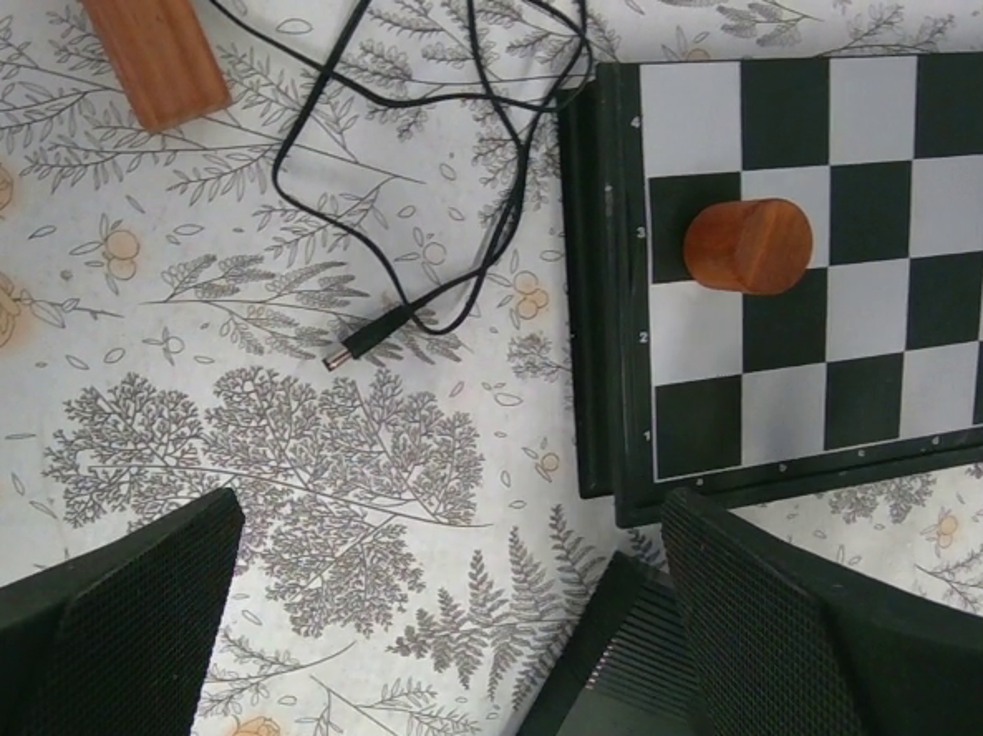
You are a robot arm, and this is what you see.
[request] which way must the wooden block @ (179, 50) travel sideways to end up centred in the photo?
a. left
b. right
[reply] b. right
[request] right or left: where does the wooden block @ (179, 50) have to go to get to the wooden cylinder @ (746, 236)?
a. right
b. left
[reply] a. right
[request] For the wooden cylinder to reach the wooden block @ (179, 50), which vertical direction in the image does it need to move?
a. up
b. down
[reply] a. up
